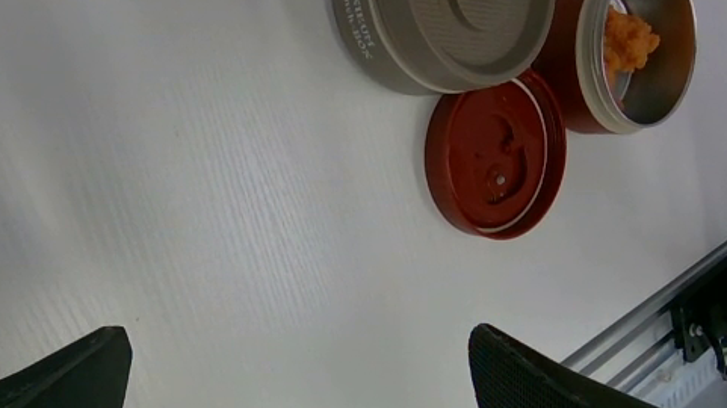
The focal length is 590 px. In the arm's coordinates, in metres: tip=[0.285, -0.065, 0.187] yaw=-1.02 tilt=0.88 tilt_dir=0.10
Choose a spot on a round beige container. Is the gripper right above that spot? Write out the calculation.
Round beige container: at (428, 30)
Spot straight below the gripper: (137, 272)
Error right in the image ~ 0.135 m
Error up in the image ~ 0.122 m
Image right, in the arm's axes = (cos(yaw), sin(yaw)) = (cos(-1.02), sin(-1.02)) = (0.523, -0.852)
Image up, in the arm's axes = (-sin(yaw), cos(yaw)) = (0.852, 0.523)
Move = error right * image right + error up * image up = 0.135 * (0.523, -0.852) + 0.122 * (0.852, 0.523) = (0.175, -0.051) m
Target = tip + move = (0.285, -0.065) + (0.175, -0.051) = (0.460, -0.116) m
Length of the move = sqrt(0.175**2 + (-0.051)**2) = 0.182 m
Lined up (within 0.02 m)? 0.182 >= 0.02, so no
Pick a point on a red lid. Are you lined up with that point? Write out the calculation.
Red lid: at (496, 139)
Spot straight below the gripper: (137, 272)
Error right in the image ~ 0.247 m
Error up in the image ~ 0.079 m
Image right, in the arm's axes = (cos(yaw), sin(yaw)) = (cos(-1.02), sin(-1.02)) = (0.523, -0.852)
Image up, in the arm's axes = (-sin(yaw), cos(yaw)) = (0.852, 0.523)
Move = error right * image right + error up * image up = 0.247 * (0.523, -0.852) + 0.079 * (0.852, 0.523) = (0.196, -0.169) m
Target = tip + move = (0.285, -0.065) + (0.196, -0.169) = (0.481, -0.234) m
Length of the move = sqrt(0.196**2 + (-0.169)**2) = 0.259 m
Lined up (within 0.02 m)? 0.259 >= 0.02, so no
